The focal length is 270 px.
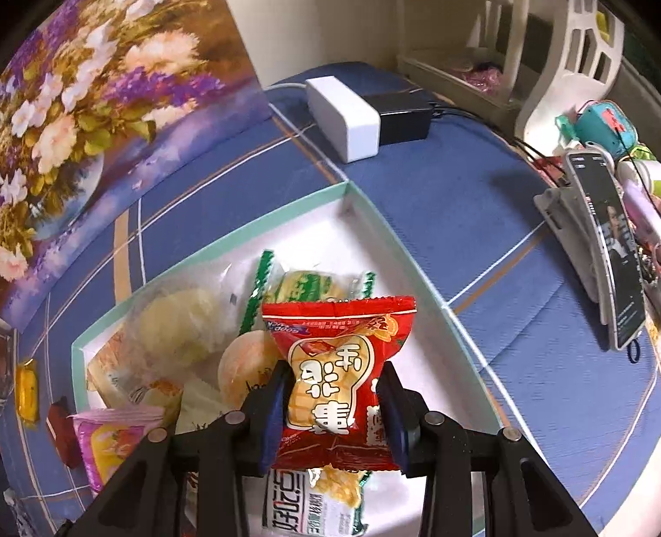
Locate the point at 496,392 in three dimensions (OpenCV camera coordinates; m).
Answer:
(0.105, 0.074, 0.130)

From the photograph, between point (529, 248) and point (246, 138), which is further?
point (246, 138)

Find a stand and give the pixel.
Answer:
(578, 241)

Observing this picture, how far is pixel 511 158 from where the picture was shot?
0.215m

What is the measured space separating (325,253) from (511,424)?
0.173 metres

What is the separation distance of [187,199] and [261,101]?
5.65 inches

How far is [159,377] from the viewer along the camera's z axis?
0.130 meters

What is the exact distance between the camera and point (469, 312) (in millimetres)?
156

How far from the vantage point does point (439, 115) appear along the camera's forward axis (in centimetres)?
22.7

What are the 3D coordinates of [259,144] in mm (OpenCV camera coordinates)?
(-77, -136, 261)

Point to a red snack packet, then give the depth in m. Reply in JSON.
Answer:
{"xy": [340, 369], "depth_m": 0.095}

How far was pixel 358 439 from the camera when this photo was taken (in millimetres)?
83

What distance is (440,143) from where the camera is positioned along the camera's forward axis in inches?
9.06

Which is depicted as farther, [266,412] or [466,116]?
[466,116]

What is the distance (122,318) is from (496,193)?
1.113 feet

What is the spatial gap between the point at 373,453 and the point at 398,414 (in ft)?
0.086

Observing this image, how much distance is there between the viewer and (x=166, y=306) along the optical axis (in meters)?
0.132

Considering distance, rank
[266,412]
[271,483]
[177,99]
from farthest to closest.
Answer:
[177,99] → [271,483] → [266,412]

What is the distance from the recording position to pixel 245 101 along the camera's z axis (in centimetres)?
25.6
